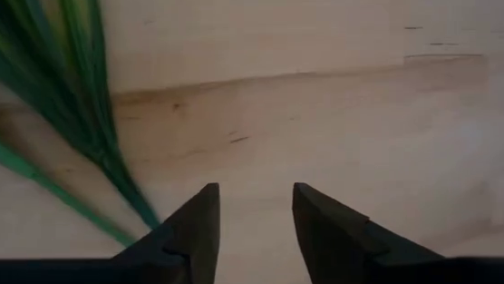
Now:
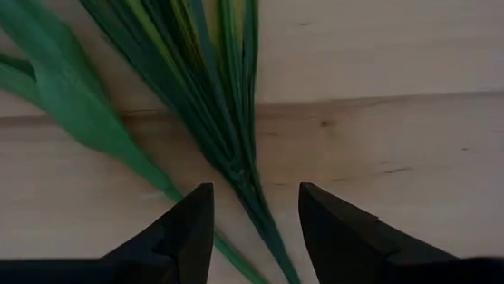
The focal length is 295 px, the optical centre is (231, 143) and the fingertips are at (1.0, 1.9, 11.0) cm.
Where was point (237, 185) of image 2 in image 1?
[101, 163]
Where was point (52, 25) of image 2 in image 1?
out of view
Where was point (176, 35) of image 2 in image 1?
[20, 34]
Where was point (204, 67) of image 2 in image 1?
[51, 60]
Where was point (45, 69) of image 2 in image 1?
out of view
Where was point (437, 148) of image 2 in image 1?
[271, 119]
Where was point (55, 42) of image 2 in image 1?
out of view
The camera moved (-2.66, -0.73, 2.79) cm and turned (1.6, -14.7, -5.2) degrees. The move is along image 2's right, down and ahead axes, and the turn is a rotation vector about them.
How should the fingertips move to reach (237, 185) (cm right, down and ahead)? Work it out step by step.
In image 1: (101, 163)
Lens distortion: small
Corrected for the turn = (101, 163) rotated by (-1.6, 14.7, 5.2) degrees = (182, 162)
Disparity in x = 182 - 237 = -55 px
Pixels from centre = 182 - 231 = -49 px
Depth = (focal length × move right - pixels from centre × move ahead) / disparity = (295 × (-2.66) - (-49) × 2.79) / (-55) = (-784.7 - (-136.71)) / (-55) = -647.99 / (-55) = 11.8 cm
Right of the camera = (x - centre x) × depth / focal length = (237 - 231) × 11.8 / 295 = 0.2 cm
Down from the camera = (y - centre y) × depth / focal length = (185 - 143) × 11.8 / 295 = 1.7 cm
Offset = (right, down, depth) - fingertips = (0.2, 1.7, 11.8) - (1.0, 1.9, 11.0) = (-0.8, -0.2, 0.8) cm
Between the fingers? maybe
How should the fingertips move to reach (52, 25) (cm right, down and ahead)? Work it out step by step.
In image 1: out of view, so can't triangulate
Depth by eye ≈ 10.3 cm
Right of the camera = (x - centre x) × depth / focal length = (52 - 231) × 10.3 / 295 = -6.2 cm
Down from the camera = (y - centre y) × depth / focal length = (25 - 143) × 10.3 / 295 = -4.1 cm
Offset = (right, down, depth) - fingertips = (-6.2, -4.1, 10.3) - (1.0, 1.9, 11.0) = (-7.2, -6.0, -0.7) cm
Between the fingers? no
